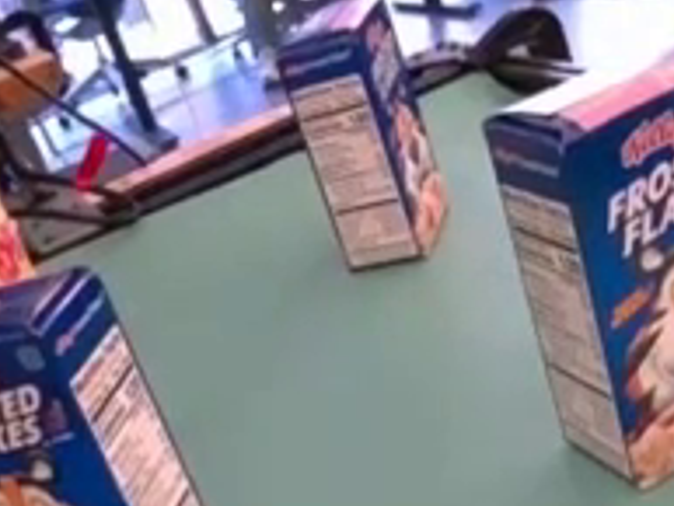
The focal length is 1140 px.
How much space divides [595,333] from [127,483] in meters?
0.150

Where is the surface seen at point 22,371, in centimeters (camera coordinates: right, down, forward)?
(-9.4, 3.5, 33.3)

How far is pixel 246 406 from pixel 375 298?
94mm

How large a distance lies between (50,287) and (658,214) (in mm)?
183

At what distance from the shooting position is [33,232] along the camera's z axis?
2.616 feet

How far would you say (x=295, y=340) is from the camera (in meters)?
0.544

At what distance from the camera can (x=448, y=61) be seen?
84.9cm

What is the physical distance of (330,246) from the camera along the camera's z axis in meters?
0.637

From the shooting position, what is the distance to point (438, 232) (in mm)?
609

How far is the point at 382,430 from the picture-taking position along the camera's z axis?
44.9 cm

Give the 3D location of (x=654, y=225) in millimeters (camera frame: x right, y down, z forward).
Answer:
(92, -7, 351)

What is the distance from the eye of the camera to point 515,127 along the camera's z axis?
0.347 meters

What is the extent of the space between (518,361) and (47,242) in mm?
430

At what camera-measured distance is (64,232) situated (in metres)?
0.795

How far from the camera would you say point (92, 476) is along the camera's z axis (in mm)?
345

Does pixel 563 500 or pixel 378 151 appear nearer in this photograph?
pixel 563 500

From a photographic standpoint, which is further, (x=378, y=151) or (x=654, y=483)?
(x=378, y=151)

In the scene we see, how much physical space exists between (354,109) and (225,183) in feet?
0.839

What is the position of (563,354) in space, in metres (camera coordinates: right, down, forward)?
(0.072, 0.033, 0.379)

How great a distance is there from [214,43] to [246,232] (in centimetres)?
278.1
